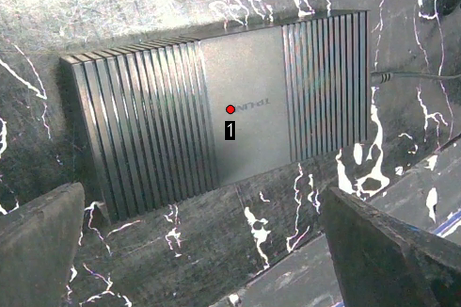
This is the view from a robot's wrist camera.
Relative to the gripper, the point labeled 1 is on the right.
